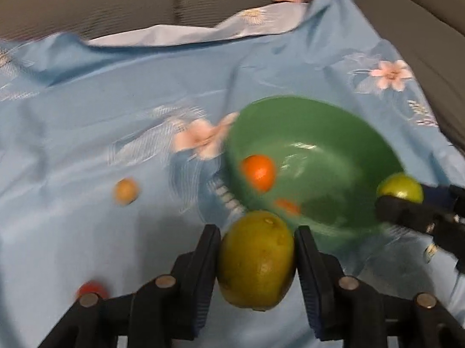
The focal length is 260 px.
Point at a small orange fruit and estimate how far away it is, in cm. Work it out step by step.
Position in the image: (258, 168)
Edge pixels: (250, 155), (271, 188)
Span in the image = sqrt((271 - 250)^2 + (188 - 155)^2) = 39 px
True span: about 4.3 cm
Distance = focal length * true span / span in the image = 260 * 4.3 / 39 = 28.7 cm
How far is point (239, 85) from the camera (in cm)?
42.9
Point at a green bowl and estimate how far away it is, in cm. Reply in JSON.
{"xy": [332, 162], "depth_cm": 37.2}
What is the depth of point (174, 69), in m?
0.466
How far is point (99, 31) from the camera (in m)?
0.398
